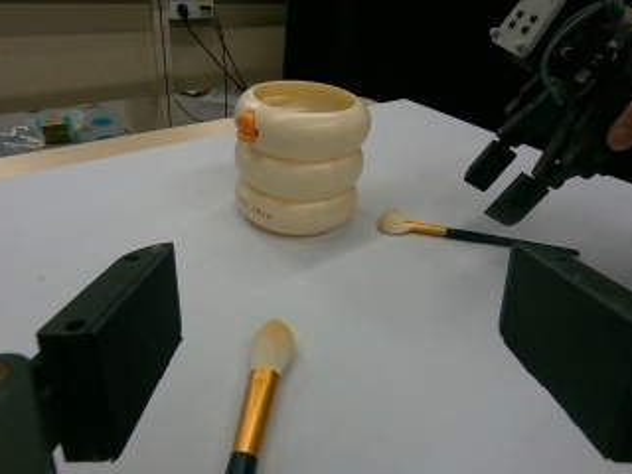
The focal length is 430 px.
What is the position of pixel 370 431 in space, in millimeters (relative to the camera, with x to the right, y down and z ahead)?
(27, 97, 213)

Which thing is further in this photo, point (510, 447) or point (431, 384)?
point (431, 384)

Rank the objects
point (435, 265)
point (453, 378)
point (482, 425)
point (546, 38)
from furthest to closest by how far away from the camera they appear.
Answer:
point (435, 265), point (546, 38), point (453, 378), point (482, 425)

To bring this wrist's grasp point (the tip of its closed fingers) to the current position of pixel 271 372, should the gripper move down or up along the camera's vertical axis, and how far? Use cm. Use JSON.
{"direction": "down", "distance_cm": 6.3}

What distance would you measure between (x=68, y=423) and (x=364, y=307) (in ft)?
0.764

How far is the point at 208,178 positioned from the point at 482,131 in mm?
405

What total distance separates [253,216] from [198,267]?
62 millimetres

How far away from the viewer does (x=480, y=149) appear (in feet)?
1.813

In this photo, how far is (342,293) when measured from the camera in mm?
297

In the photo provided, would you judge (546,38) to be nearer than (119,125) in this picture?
Yes

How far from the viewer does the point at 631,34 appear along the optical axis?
10.12 inches

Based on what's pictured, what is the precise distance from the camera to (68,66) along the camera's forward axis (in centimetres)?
137.8

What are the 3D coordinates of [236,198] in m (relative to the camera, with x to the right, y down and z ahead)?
(-0.066, -0.032, 0.354)

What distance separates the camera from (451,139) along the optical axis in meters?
0.574

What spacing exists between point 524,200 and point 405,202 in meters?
0.125

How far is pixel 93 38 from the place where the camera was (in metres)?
1.371

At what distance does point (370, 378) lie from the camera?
241 millimetres

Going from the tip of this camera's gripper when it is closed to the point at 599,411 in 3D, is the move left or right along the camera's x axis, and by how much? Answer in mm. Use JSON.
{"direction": "right", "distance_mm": 42}

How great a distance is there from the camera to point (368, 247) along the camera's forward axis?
347 millimetres

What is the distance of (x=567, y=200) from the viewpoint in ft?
1.484

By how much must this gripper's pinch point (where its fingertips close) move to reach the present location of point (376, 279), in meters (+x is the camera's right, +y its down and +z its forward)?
(0.037, 0.023, 0.201)

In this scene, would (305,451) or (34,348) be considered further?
(34,348)

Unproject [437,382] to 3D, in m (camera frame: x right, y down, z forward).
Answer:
(0.069, 0.082, 0.243)

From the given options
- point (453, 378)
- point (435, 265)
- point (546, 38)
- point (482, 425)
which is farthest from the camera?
point (435, 265)

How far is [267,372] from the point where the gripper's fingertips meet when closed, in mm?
129

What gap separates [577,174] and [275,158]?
0.664 ft

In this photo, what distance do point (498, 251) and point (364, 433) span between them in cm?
21.5
